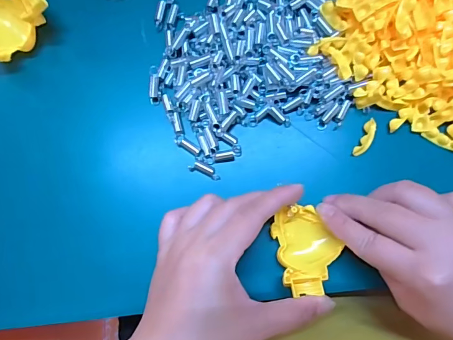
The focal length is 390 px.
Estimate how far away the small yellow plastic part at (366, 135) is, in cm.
29.4
